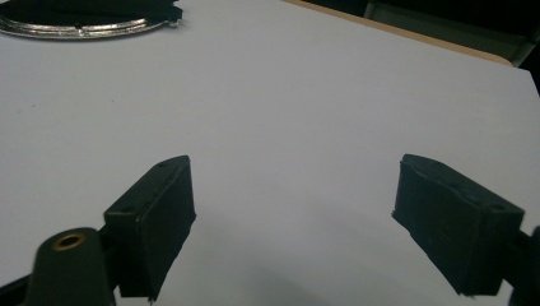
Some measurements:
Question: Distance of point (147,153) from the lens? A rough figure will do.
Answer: 17 cm

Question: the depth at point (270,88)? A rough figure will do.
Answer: 25 cm

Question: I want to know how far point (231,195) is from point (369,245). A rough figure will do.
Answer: 8 cm

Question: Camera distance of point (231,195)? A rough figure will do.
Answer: 16 cm

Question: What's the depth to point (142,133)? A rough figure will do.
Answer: 19 cm

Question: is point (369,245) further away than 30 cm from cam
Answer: no

